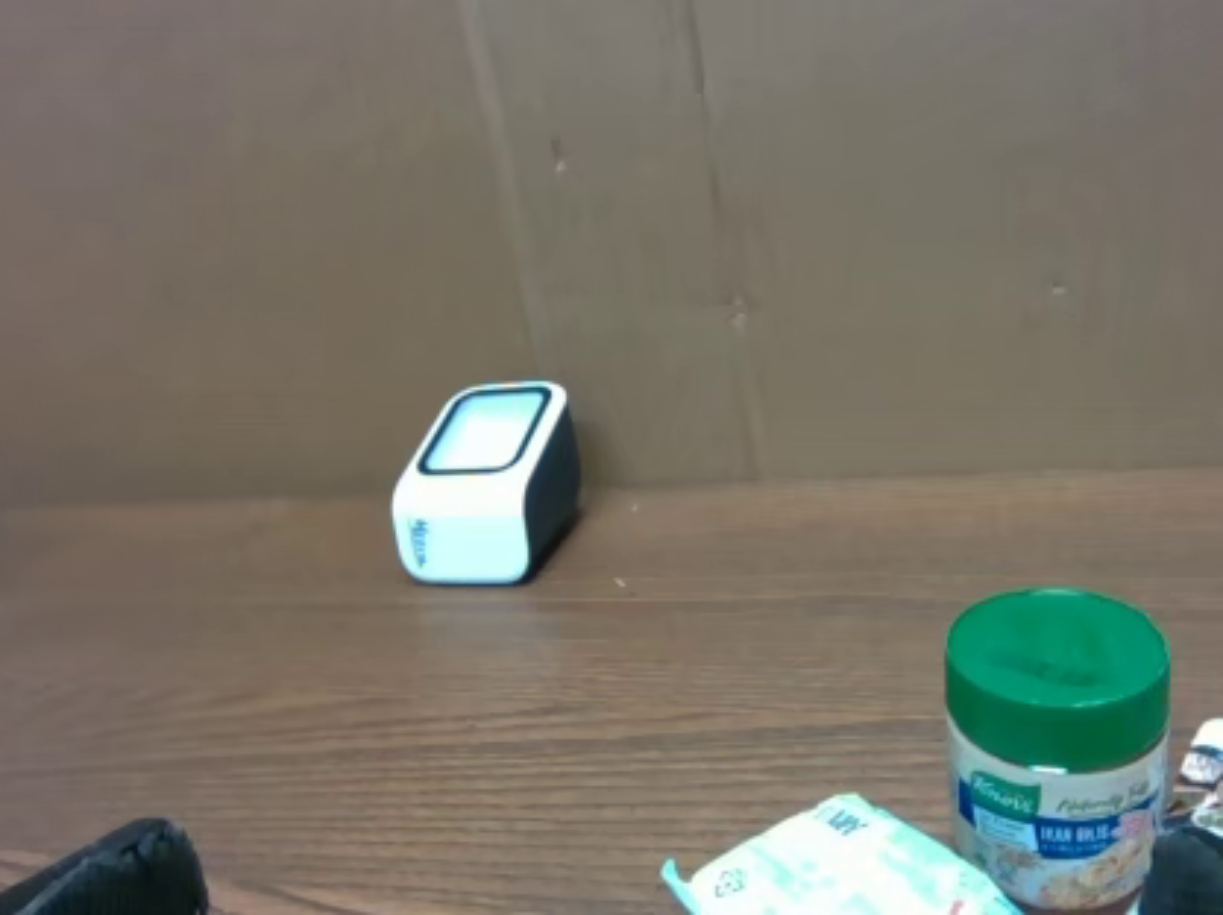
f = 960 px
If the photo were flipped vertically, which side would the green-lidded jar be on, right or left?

right

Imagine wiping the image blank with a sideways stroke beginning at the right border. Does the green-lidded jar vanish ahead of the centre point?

yes

